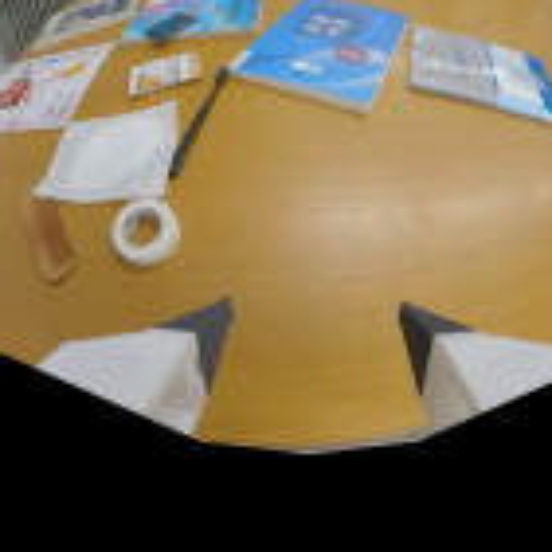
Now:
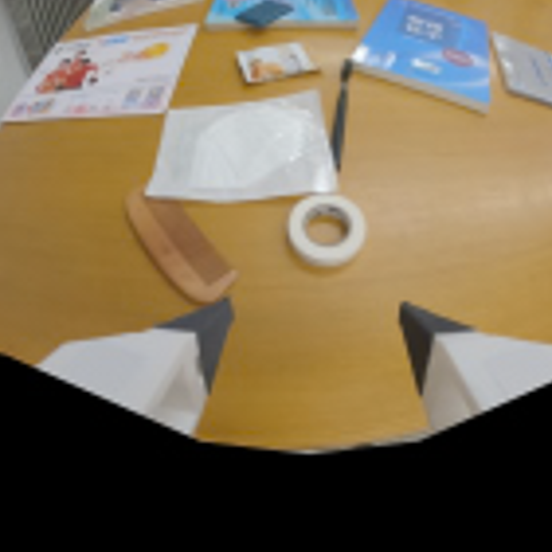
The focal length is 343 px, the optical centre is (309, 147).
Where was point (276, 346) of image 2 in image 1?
[90, 325]
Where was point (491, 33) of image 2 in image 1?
[412, 25]
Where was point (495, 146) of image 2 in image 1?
[364, 151]
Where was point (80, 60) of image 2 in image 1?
[24, 80]
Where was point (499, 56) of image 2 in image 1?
[411, 50]
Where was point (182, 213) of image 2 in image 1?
[55, 211]
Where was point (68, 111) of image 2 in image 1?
[6, 125]
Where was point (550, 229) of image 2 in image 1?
[414, 249]
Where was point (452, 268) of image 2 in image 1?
[260, 282]
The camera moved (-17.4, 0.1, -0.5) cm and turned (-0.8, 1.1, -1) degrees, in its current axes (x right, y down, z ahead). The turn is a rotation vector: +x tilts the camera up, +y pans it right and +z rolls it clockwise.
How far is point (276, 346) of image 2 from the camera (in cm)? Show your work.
Same point in image 1: (90, 325)
Lens distortion: too large to triangulate
Estimated depth ≈ 22.5 cm
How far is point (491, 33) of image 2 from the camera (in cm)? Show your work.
Same point in image 1: (412, 25)
Lens distortion: too large to triangulate
Estimated depth ≈ 58.6 cm
